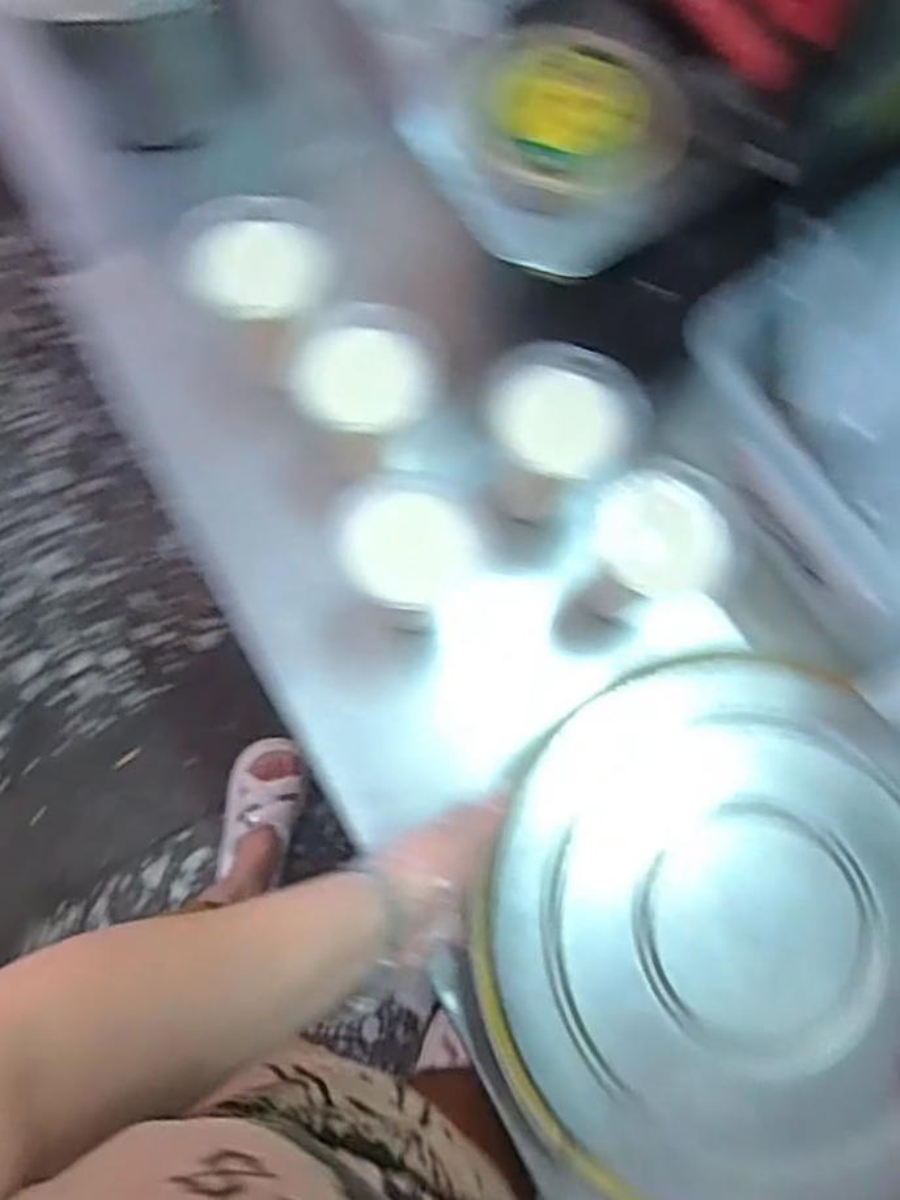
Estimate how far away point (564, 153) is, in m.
0.490
